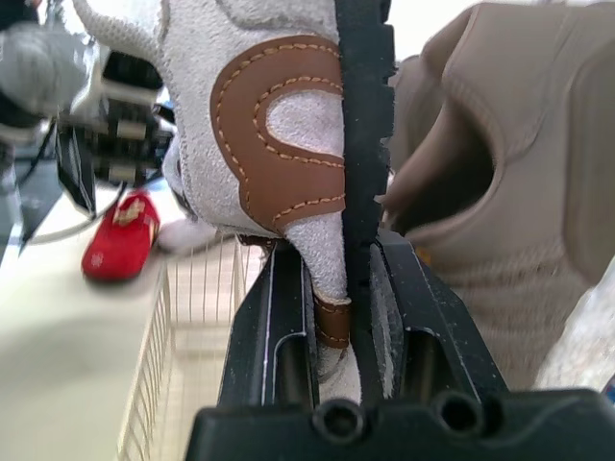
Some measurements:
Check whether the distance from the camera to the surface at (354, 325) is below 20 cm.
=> yes
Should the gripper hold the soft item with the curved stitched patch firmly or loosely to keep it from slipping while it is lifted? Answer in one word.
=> Firmly
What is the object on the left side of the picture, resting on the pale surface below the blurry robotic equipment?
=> It is a small red item that looks like a shoe or slipper.
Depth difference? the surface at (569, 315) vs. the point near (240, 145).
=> about 4.3 cm
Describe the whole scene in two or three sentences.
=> A black gripper is holding a light grey, fuzzy item with brown stitched trim and a dark edge, close to the camera. Behind it are a cream slatted basket on a pale surface and a large taupe item on the right. Blurry robotic equipment and a small red item can be seen on the left.
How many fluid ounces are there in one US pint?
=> There are 16 US fluid ounces in one US pint.
